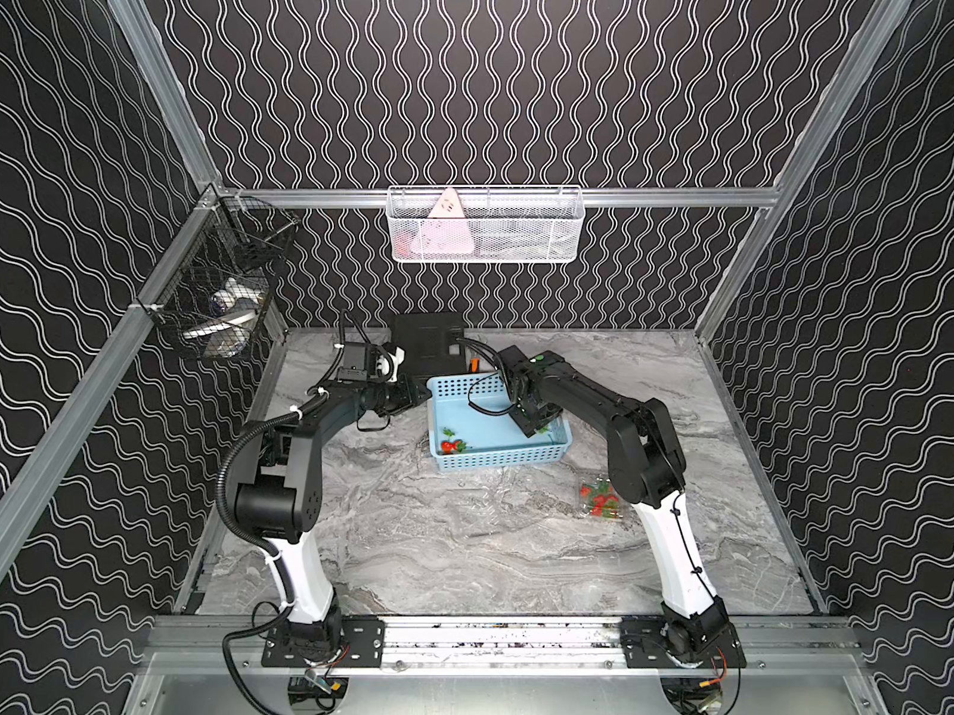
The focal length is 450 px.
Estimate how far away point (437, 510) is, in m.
0.910
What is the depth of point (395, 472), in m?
0.963
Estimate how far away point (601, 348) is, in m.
1.191
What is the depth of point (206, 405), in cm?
92.1
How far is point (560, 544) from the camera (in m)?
0.868
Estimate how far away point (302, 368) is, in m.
1.147
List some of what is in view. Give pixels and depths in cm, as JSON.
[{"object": "white items in mesh basket", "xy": [233, 308], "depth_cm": 87.6}, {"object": "black wire mesh basket", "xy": [213, 302], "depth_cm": 85.1}]
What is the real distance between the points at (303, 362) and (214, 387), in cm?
24.1
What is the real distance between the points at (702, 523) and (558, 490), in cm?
29.0
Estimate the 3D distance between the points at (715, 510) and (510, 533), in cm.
42.5
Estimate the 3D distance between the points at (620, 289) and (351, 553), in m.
0.902
